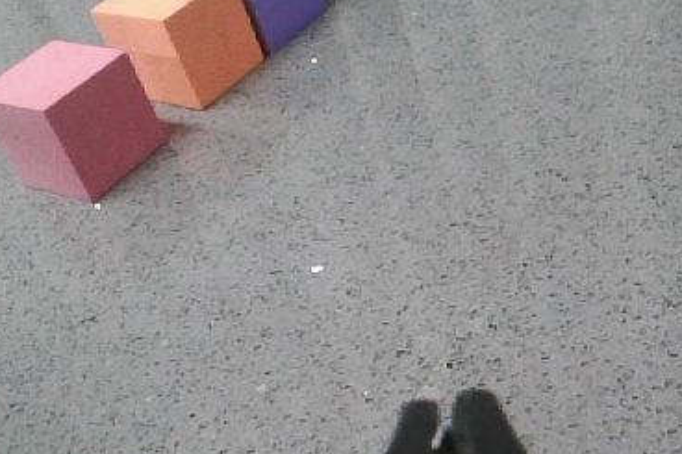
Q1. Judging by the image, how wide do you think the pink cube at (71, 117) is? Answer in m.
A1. About 0.08 metres across.

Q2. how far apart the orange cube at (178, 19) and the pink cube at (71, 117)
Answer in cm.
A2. Estimated: 9 centimetres.

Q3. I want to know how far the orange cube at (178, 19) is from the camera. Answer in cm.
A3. It's 52 centimetres away.

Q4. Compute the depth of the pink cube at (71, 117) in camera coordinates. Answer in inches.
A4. The camera is 18 inches from the pink cube at (71, 117).

